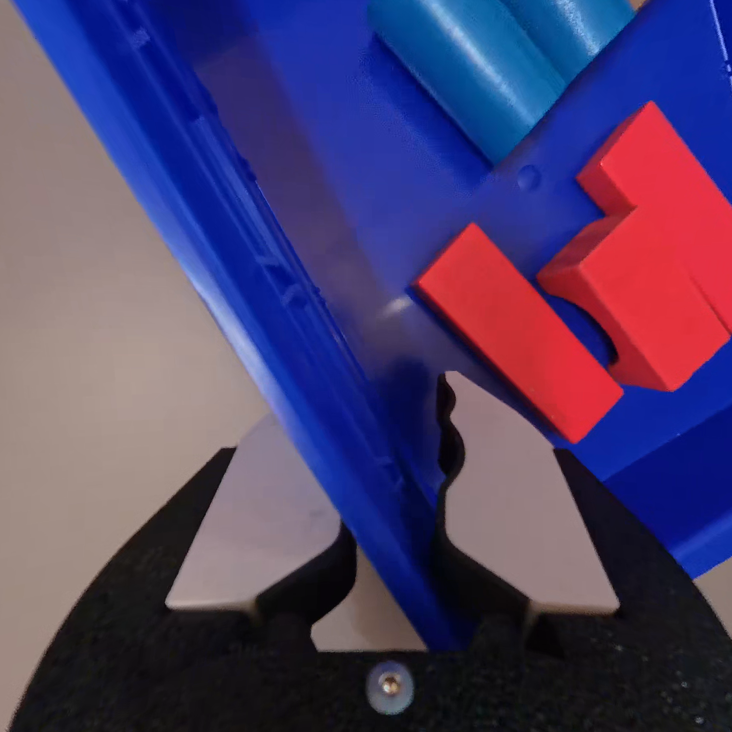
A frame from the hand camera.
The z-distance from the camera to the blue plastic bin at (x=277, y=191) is 151 millimeters.
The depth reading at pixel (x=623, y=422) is 172 millimeters.
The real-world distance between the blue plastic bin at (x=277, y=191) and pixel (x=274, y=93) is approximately 30 millimeters.
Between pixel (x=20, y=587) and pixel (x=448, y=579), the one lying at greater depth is pixel (x=20, y=587).
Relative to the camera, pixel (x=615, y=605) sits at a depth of 55 millimeters.
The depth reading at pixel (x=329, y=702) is 43 millimeters.
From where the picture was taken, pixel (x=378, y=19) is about 135 millimeters away.
